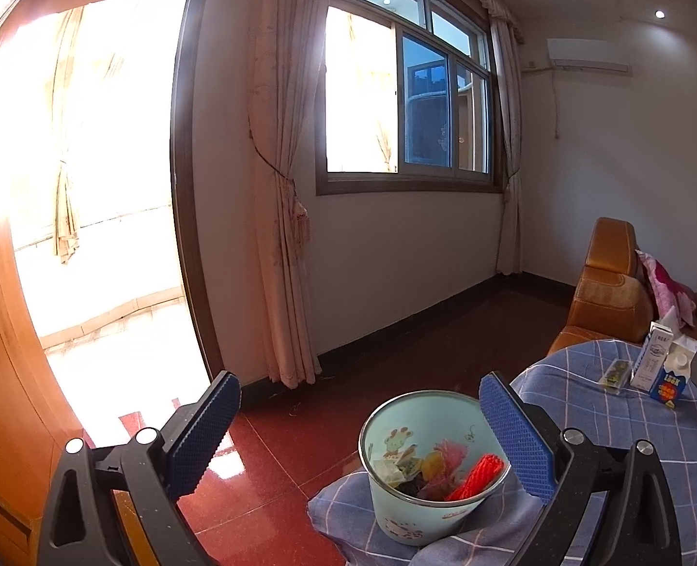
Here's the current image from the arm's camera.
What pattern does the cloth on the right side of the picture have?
A checked pattern
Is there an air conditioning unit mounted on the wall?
Yes, there is.
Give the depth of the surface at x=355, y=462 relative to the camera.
about 0.9 meters
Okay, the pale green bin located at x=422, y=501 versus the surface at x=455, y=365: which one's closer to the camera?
the pale green bin located at x=422, y=501
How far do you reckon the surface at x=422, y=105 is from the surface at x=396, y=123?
about 0.3 meters
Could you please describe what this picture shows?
A two-fingered gripper faces a pale green bin with colourful items inside, in a room with a curtained window, a brown leather seat and a cloth-covered surface holding cartons.
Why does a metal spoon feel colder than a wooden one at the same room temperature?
Metal conducts heat away from the hand faster than wood does.
